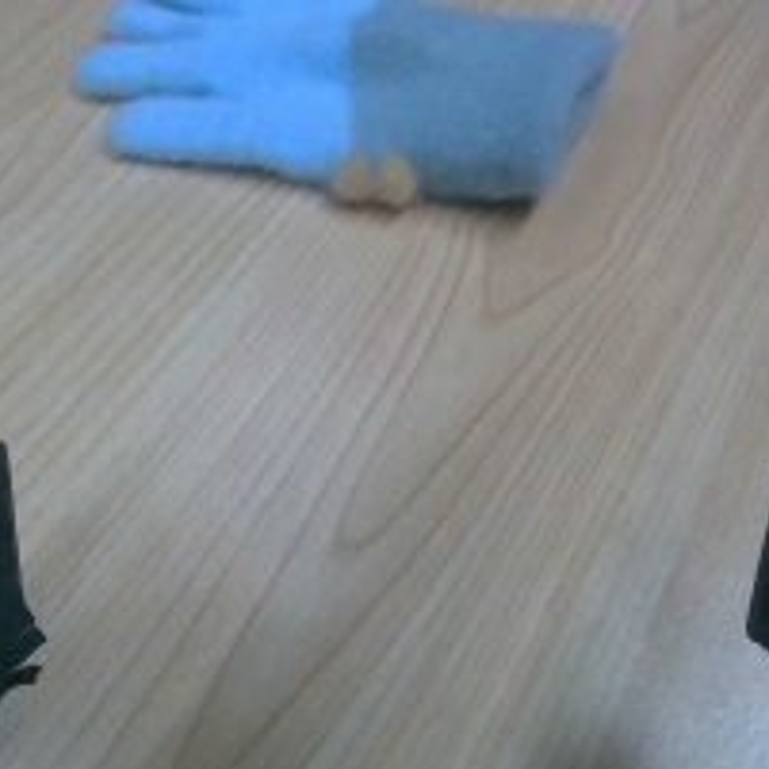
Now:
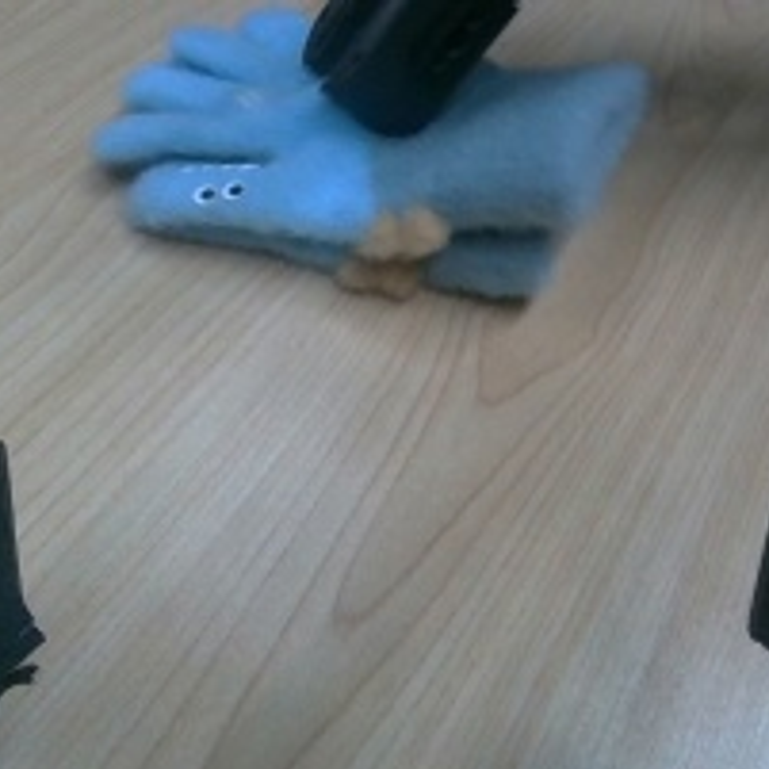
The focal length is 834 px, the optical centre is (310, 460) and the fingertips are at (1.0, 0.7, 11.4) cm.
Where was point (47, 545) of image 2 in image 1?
[38, 481]
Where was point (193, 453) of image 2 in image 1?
[186, 382]
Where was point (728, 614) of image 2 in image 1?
[753, 527]
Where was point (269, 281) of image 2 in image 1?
[262, 201]
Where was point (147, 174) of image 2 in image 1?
[128, 106]
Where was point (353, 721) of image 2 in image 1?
[360, 648]
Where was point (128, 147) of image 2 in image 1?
[108, 81]
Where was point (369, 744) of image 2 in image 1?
[376, 671]
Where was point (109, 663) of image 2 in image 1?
[103, 600]
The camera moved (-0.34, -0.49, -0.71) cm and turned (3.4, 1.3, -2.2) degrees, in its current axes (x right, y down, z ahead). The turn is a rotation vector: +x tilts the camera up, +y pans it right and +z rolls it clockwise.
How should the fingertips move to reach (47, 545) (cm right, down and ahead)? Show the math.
In image 1: (38, 481)
Lens distortion: small
Corrected for the turn = (38, 481) rotated by (-3.4, -1.3, 2.2) degrees = (15, 520)
Parallax in x = 15 - 47 = -32 px
Pixels from centre = 15 - 310 = -295 px
Depth = (focal length × move right - pixels from centre × move ahead) / parallax = (834 × (-0.34) - (-295) × (-0.71)) / (-32) = (-283.56 - 209.45) / (-32) = -493.01 / (-32) = 15.4 cm
Right of the camera = (x - centre x) × depth / focal length = (47 - 310) × 15.4 / 834 = -4.9 cm
Down from the camera = (y - centre y) × depth / focal length = (545 - 460) × 15.4 / 834 = 1.6 cm
From the fingertips = (right, down, depth) - fingertips = (-4.9, 1.6, 15.4) - (1.0, 0.7, 11.4) = (-5.9, 0.9, 4.0) cm
Is that point where the fingertips would close? no
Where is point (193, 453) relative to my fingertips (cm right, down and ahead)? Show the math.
In image 1: (186, 382)
Lens distortion: small
Corrected for the turn = (186, 382) rotated by (-3.4, -1.3, 2.2) degrees = (169, 426)
Parallax in y = 426 - 453 = -27 px
Pixels from centre = 426 - 460 = -34 px
Depth = (focal length × move down - pixels from centre × move ahead) / parallax = (834 × (-0.49) - (-34) × (-0.71)) / (-27) = (-408.66 - 24.14) / (-27) = -432.8 / (-27) = 16.0 cm
Right of the camera = (x - centre x) × depth / focal length = (193 - 310) × 16.0 / 834 = -2.2 cm
Down from the camera = (y - centre y) × depth / focal length = (453 - 460) × 16.0 / 834 = -0.1 cm
From the fingertips = (right, down, depth) - fingertips = (-2.2, -0.1, 16.0) - (1.0, 0.7, 11.4) = (-3.2, -0.8, 4.6) cm
Is that point where the fingertips would close? no
